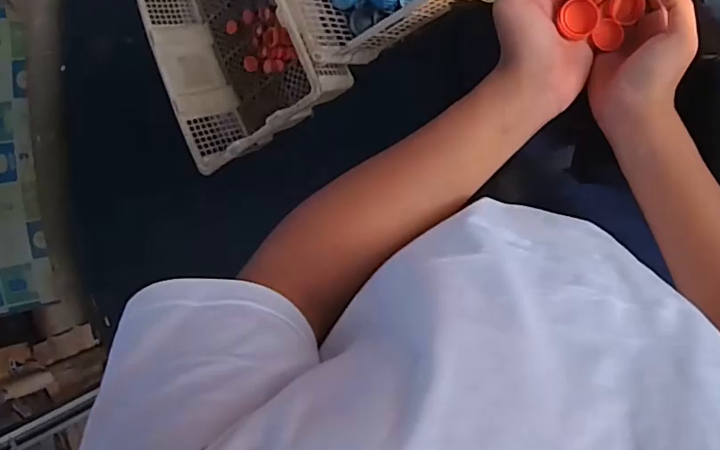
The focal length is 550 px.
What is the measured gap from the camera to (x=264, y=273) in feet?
1.283

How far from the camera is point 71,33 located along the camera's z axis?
227.9 cm

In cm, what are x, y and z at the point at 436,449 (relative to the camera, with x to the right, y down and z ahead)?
(2.4, 8.4, 19.2)

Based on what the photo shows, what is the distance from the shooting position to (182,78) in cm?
112.1

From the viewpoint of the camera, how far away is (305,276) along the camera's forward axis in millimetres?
379

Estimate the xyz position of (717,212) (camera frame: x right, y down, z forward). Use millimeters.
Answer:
(253, 0, 335)

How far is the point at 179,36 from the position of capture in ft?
3.726

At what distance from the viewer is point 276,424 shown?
0.216 meters

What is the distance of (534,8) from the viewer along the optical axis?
0.370 meters

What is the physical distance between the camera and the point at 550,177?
51.5 centimetres

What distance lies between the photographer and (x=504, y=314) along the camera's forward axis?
0.276 meters

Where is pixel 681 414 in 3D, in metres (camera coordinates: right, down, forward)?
(0.149, 0.101, 0.227)
